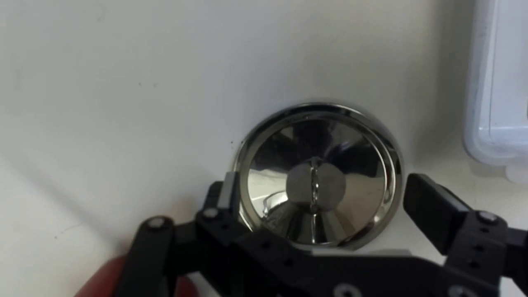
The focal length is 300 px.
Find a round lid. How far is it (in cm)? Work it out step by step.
Location: (318, 166)
Edges: (315, 244), (320, 103)
Size in pixels = √((320 − 315)² + (244 − 103)²) = 141 px
True size ≈ 8.9 cm
Depth = focal length × true size ÷ size in pixels = 300 × 8.9 ÷ 141 = 18.9 cm
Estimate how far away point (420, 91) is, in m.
0.163
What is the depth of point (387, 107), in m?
0.167
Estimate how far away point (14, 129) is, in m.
0.191
